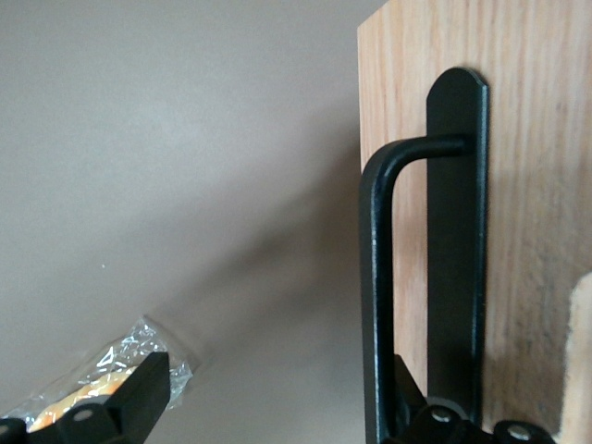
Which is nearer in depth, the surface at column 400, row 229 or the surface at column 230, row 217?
the surface at column 400, row 229
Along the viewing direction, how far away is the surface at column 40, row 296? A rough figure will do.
339 mm
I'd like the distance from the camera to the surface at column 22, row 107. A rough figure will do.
307 mm
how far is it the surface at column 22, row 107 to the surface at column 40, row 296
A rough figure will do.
172 mm
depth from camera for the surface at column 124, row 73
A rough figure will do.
317 mm
